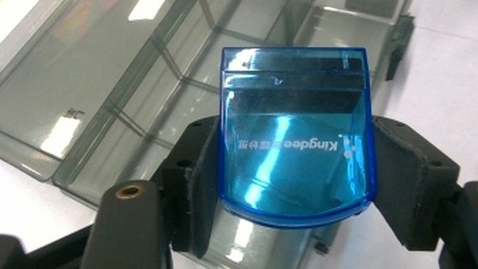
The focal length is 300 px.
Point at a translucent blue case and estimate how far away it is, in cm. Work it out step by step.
Location: (297, 182)
Opposite edges: (297, 47), (297, 226)
Span in the image = 226 - 47 = 179 px
Physical span ≈ 6.1 cm
Depth = focal length * physical span / span in the image = 300 * 6.1 / 179 = 10.2 cm
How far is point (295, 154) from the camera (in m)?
0.10
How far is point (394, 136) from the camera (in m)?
0.09
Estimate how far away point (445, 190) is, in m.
0.08
